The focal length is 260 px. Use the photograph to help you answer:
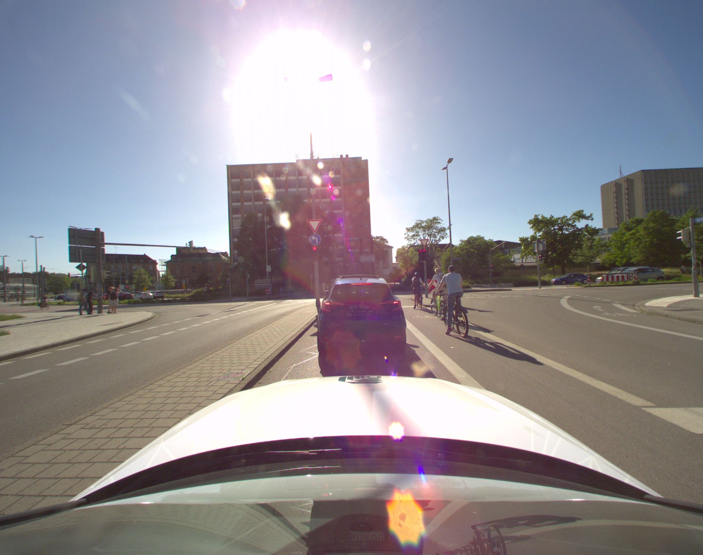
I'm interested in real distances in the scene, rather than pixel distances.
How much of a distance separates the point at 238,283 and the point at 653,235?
8710 cm

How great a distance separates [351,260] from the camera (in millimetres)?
79770

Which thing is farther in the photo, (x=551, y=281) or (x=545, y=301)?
(x=551, y=281)

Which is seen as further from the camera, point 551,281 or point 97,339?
point 551,281

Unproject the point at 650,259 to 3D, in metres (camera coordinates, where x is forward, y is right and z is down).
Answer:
(46.52, 51.98, -2.88)

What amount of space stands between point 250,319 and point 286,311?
8.62 ft

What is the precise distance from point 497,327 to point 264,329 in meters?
6.78

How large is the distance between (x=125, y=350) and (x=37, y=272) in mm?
82043

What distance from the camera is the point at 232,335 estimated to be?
747 centimetres

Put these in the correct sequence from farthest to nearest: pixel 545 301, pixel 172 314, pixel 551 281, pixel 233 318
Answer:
pixel 551 281, pixel 172 314, pixel 545 301, pixel 233 318

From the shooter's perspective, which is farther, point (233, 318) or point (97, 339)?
point (233, 318)

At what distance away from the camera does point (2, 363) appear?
5.95 metres

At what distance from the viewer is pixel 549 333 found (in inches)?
270

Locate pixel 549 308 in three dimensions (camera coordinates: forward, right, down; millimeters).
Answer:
(11282, 8263, 1382)

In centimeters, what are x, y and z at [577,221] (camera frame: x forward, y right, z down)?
(4455, 3740, -911)

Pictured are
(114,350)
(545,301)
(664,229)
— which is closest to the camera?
(114,350)

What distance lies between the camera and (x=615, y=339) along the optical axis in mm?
6045

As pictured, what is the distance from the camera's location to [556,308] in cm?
1116

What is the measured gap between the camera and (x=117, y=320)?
1323 cm

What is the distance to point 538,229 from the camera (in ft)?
154

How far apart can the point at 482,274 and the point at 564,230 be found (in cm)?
1547

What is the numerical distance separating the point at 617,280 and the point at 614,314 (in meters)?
19.8

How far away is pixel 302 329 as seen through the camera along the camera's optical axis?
7.39 meters
